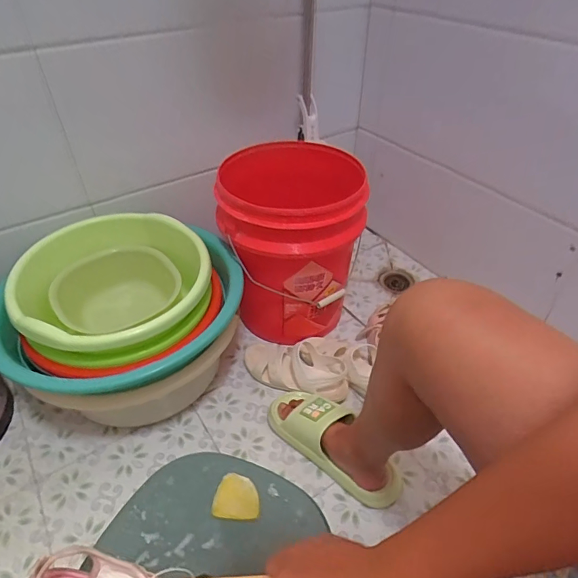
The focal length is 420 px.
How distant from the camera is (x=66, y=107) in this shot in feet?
2.804

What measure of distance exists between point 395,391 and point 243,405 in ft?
1.571

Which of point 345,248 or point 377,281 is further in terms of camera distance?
point 377,281

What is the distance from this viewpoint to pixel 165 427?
0.856 metres

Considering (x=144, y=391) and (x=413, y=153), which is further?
(x=413, y=153)

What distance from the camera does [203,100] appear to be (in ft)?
3.982

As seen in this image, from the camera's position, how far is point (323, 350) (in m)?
0.955

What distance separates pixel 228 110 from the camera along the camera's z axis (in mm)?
1240

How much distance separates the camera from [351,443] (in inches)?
27.47

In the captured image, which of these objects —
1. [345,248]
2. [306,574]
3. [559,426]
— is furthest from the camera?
[345,248]

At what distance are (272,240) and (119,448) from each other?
50.2 cm

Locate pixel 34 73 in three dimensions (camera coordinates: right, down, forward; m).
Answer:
(-0.490, -0.416, 0.814)

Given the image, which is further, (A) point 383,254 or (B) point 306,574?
(A) point 383,254

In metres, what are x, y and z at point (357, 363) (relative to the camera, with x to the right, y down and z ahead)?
(0.158, 0.172, 0.979)

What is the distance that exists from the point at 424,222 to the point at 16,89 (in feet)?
3.526

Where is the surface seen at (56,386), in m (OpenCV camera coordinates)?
(-0.355, 0.149, 0.646)

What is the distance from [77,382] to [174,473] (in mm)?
256

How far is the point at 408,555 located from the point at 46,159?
1018 mm

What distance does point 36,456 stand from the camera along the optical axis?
81.5cm

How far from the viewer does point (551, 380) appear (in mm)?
359

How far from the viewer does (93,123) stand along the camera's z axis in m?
0.873

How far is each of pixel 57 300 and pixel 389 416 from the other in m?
0.664

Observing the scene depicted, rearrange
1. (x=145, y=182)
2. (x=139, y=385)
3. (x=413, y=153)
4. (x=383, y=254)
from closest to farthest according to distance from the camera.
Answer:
1. (x=139, y=385)
2. (x=145, y=182)
3. (x=413, y=153)
4. (x=383, y=254)
